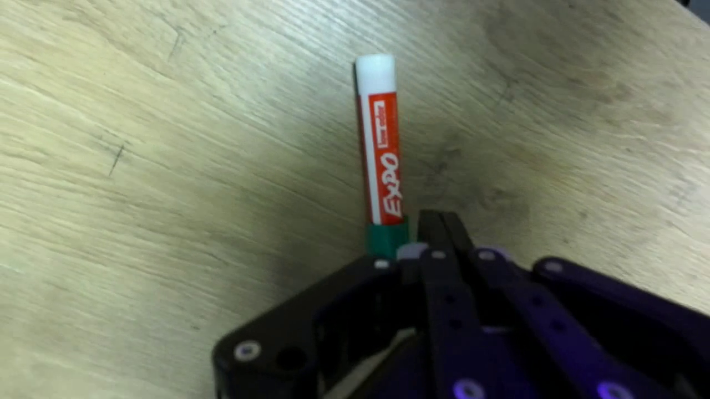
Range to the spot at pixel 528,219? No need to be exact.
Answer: I'd estimate 23 centimetres.
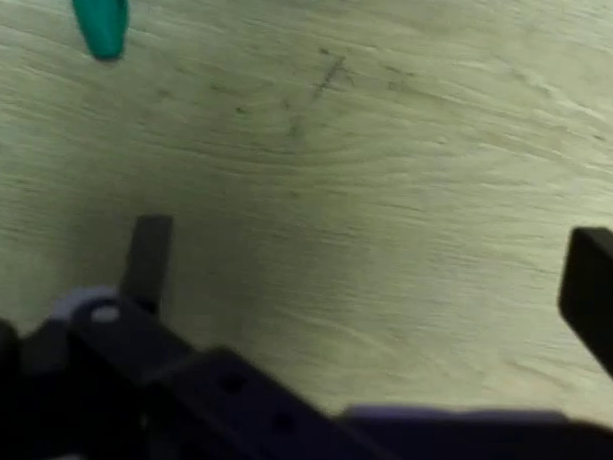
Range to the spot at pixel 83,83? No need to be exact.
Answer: I'd estimate 30 centimetres.
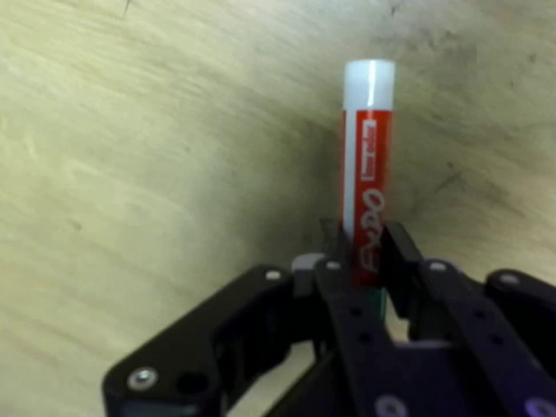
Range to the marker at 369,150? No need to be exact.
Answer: I'd estimate 15 centimetres.
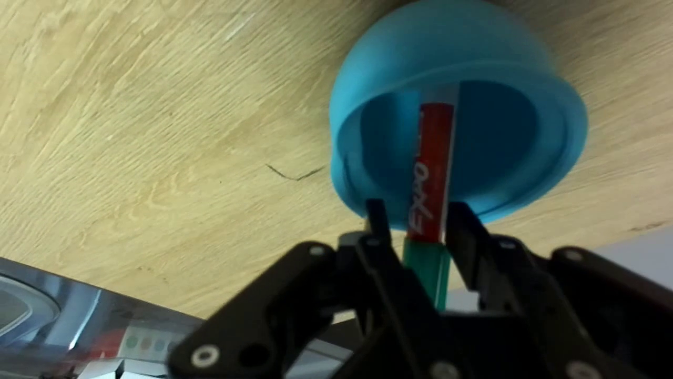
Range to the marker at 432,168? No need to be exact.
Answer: I'd estimate 16 centimetres.
